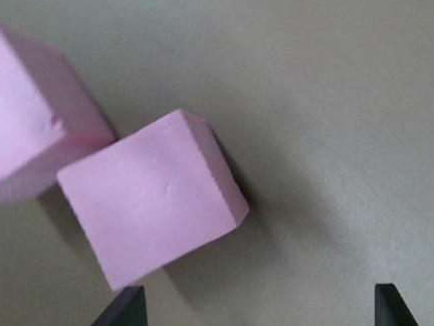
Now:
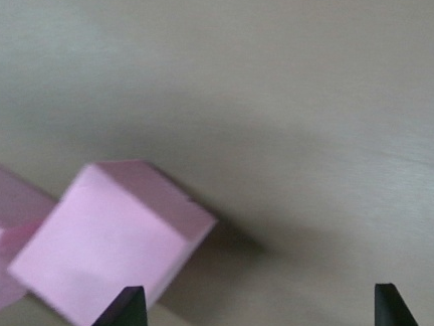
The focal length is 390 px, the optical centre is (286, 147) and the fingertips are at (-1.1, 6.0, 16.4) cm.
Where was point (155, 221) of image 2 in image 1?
[216, 193]
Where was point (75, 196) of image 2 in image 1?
[150, 134]
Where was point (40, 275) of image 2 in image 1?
[83, 192]
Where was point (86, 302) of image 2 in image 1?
[115, 238]
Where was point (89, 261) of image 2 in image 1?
[135, 201]
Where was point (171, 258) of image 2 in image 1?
[214, 233]
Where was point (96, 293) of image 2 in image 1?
[128, 234]
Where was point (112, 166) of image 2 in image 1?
[190, 120]
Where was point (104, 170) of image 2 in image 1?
[187, 122]
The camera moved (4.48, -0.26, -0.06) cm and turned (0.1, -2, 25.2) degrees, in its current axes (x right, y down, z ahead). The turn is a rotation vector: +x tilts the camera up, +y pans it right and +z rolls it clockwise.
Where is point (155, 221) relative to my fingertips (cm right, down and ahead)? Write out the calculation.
Match in image 1: (216, 193)
Lens distortion: small
Without the rotation = (216, 193) rotated by (-0.1, 2, -25.2) degrees = (256, 216)
Shift in x = 256 − 155 = 101 px
Pixels from centre = 256 − 286 = -30 px
Depth = (focal length × move right − pixels from centre × move ahead) ÷ shift = (390 × 4.48 − (-30) × (-0.06)) ÷ 101 = (1747.2 − 1.8) ÷ 101 = 1745.4 ÷ 101 = 17.3 cm
Right of the camera = (x − centre x) × depth ÷ focal length = (155 − 286) × 17.3 ÷ 390 = -5.8 cm
Down from the camera = (y − centre y) × depth ÷ focal length = (221 − 147) × 17.3 ÷ 390 = 3.3 cm
From the fingertips = (right, down, depth) − fingertips = (-5.8, 3.3, 17.3) − (-1.1, 6.0, 16.4) = (-4.7, -2.7, 0.9) cm
Is that point where the fingertips would close? no
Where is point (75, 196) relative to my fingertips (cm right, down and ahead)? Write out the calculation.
Match in image 1: (150, 134)
Lens distortion: small
Without the rotation = (150, 134) rotated by (-0.1, 2, -25.2) degrees = (172, 190)
Shift in x = 172 − 75 = 97 px
Pixels from centre = 172 − 286 = -114 px
Depth = (focal length × move right − pixels from centre × move ahead) ÷ shift = (390 × 4.48 − (-114) × (-0.06)) ÷ 97 = (1747.2 − 6.84) ÷ 97 = 1740.36 ÷ 97 = 17.9 cm
Right of the camera = (x − centre x) × depth ÷ focal length = (75 − 286) × 17.9 ÷ 390 = -9.7 cm
Down from the camera = (y − centre y) × depth ÷ focal length = (196 − 147) × 17.9 ÷ 390 = 2.2 cm
From the fingertips = (right, down, depth) − fingertips = (-9.7, 2.2, 17.9) − (-1.1, 6.0, 16.4) = (-8.6, -3.8, 1.5) cm
Is that point where the fingertips would close? no
